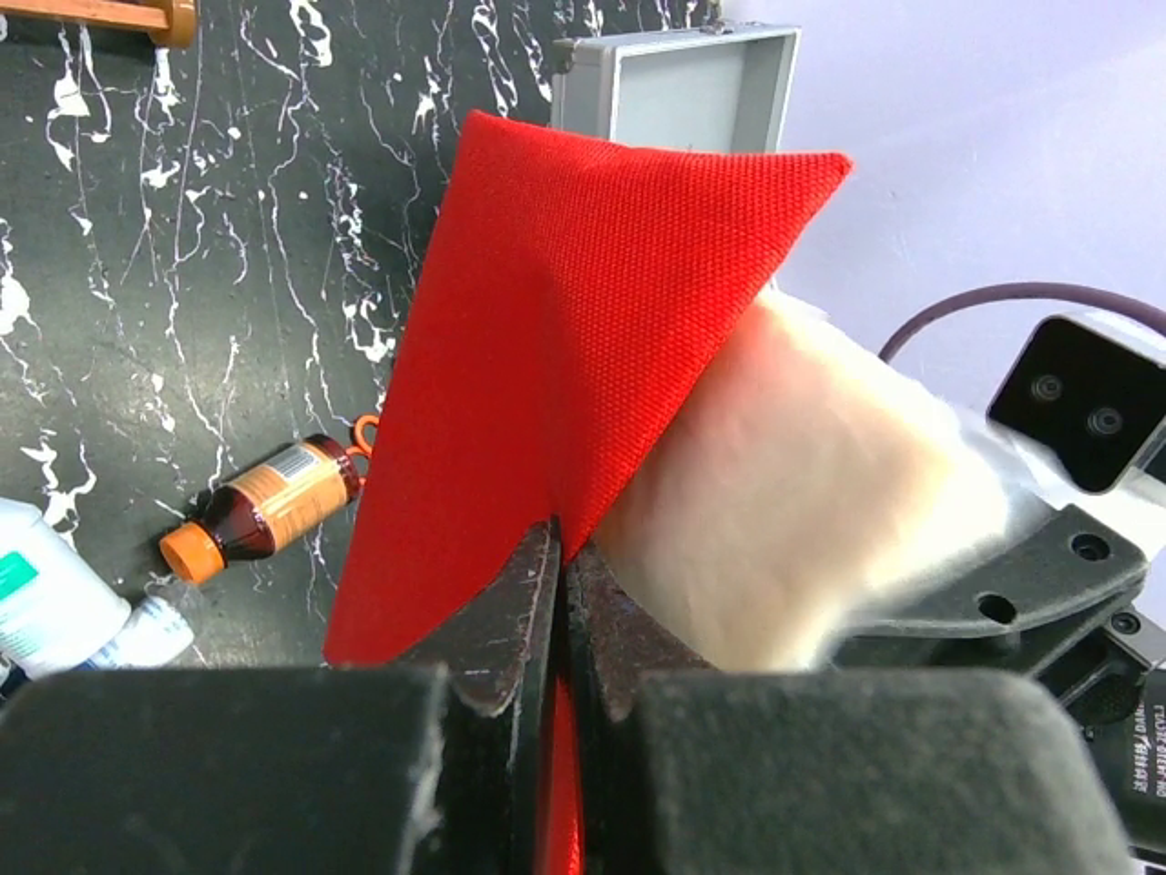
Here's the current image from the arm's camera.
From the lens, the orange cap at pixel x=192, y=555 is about 34.0 cm away.
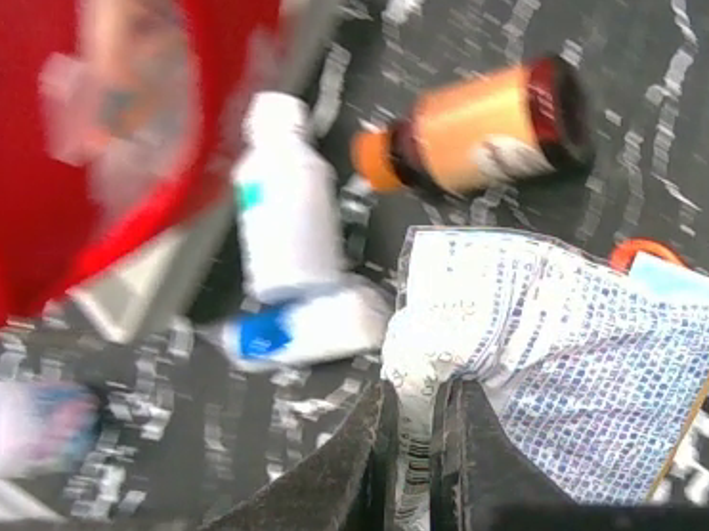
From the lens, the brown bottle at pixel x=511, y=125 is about 29.2 cm away.
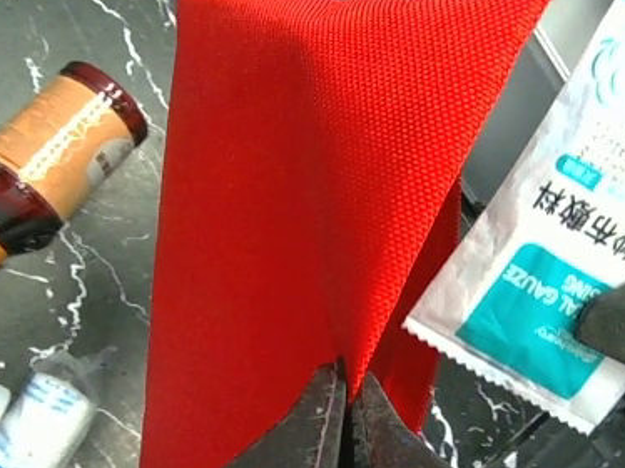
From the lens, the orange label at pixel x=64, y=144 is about 26.4 cm away.
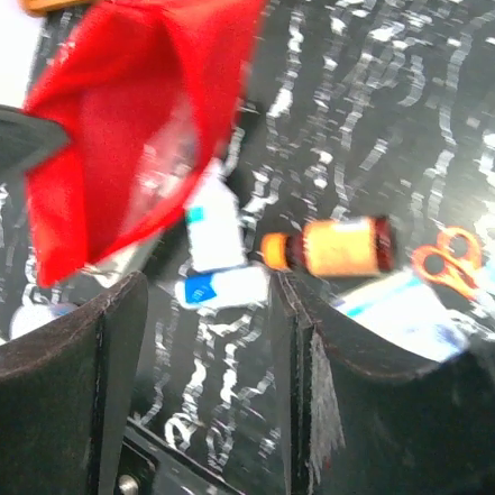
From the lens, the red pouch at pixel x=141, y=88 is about 22.2 cm away.
